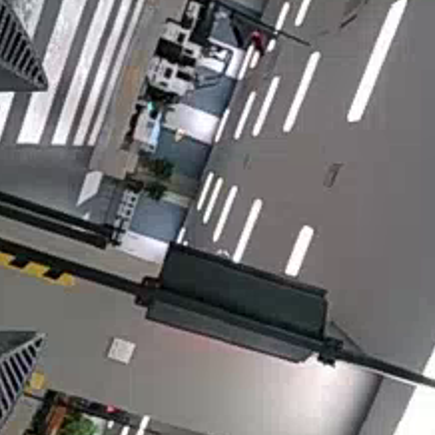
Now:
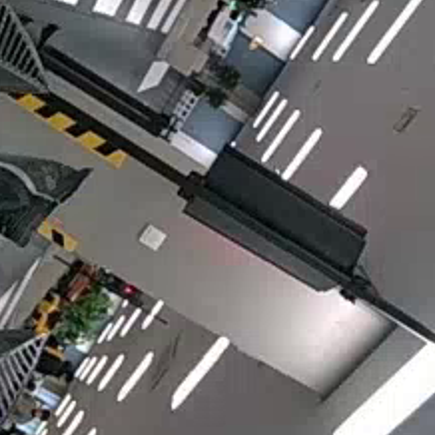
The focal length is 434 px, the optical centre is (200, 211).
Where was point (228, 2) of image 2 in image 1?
[145, 105]
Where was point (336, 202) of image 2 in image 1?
[292, 266]
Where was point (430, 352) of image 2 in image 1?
[421, 394]
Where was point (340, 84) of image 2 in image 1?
[265, 156]
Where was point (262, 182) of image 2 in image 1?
[215, 270]
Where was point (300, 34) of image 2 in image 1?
[218, 118]
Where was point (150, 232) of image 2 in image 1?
[118, 345]
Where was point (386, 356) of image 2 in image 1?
[384, 409]
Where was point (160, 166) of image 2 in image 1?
[111, 280]
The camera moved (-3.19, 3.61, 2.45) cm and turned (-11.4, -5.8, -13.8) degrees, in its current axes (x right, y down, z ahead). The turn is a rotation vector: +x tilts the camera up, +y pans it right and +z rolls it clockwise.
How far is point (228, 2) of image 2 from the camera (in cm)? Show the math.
Match in image 1: (145, 105)
Lens distortion: small
Corrected for the turn = (145, 105) rotated by (11.4, 5.8, 13.8) degrees = (226, 3)
Disparity in x = 226 − 228 = -2 px, too small to triangulate
Estimated depth ≈ 836.0 cm
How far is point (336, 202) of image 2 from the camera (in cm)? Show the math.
Match in image 1: (292, 266)
Lens distortion: small
Corrected for the turn = (292, 266) rotated by (11.4, 5.8, 13.8) degrees = (332, 206)
Disparity in x = 332 − 336 = -4 px, too small to triangulate
Estimated depth ≈ 446.0 cm
